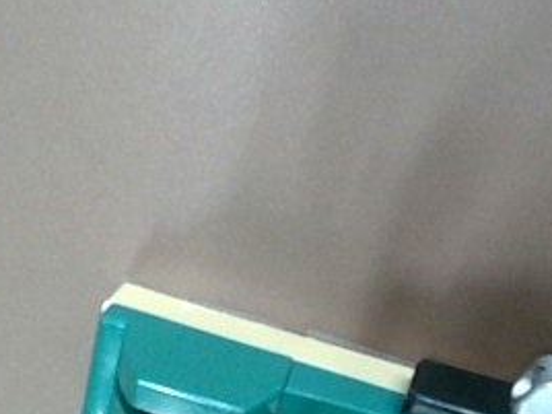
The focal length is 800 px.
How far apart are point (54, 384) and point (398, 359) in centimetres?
10.1

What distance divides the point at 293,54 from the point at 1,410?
13.8 cm

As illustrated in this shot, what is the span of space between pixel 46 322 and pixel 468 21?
0.461ft

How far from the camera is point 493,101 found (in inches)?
7.73

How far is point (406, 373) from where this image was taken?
0.666 feet

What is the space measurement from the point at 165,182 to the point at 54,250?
0.128 feet

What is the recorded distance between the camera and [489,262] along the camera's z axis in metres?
0.205

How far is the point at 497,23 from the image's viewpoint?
0.192 meters

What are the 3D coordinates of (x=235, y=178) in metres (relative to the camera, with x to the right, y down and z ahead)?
(-0.011, -0.007, 0.210)

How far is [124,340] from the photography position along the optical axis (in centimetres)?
19.1

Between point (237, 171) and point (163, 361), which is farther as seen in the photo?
point (237, 171)

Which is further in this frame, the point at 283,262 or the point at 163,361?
the point at 283,262

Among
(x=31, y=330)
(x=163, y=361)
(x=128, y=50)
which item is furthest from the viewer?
(x=31, y=330)

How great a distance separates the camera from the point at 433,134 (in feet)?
0.656

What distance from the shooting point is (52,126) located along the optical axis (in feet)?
0.703

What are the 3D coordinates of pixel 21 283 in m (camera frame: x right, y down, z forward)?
(-0.074, 0.022, 0.226)

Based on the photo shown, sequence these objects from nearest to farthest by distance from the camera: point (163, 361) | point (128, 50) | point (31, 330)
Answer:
point (163, 361), point (128, 50), point (31, 330)

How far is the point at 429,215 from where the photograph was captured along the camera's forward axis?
0.671ft

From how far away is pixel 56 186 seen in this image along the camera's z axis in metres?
0.218

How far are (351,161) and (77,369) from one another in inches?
3.96

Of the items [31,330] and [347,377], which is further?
[31,330]

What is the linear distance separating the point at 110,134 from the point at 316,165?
55 mm

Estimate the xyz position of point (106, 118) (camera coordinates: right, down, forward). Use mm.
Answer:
(-45, -23, 212)
